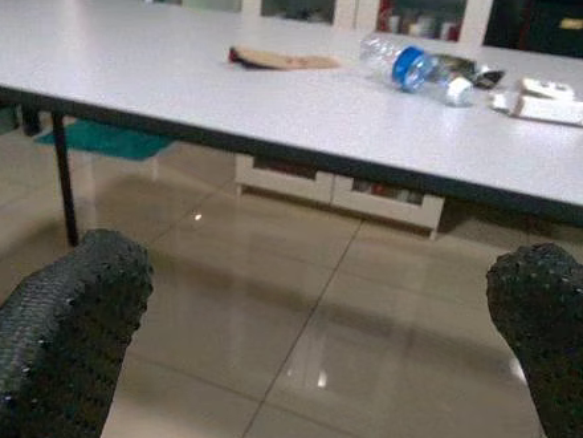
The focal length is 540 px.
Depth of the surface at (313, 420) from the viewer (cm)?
about 104.9cm
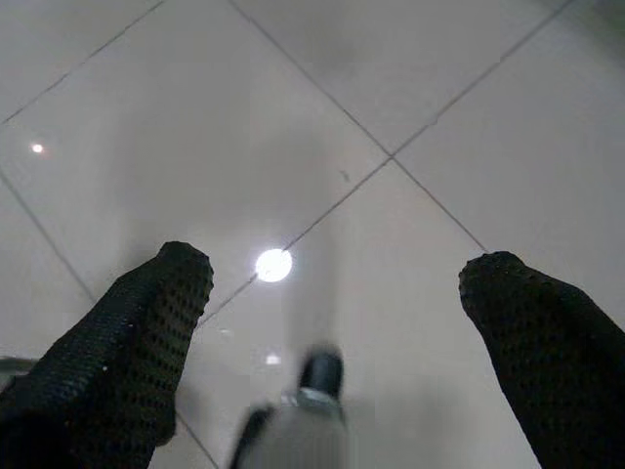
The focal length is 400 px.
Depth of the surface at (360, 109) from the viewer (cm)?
about 67.5cm
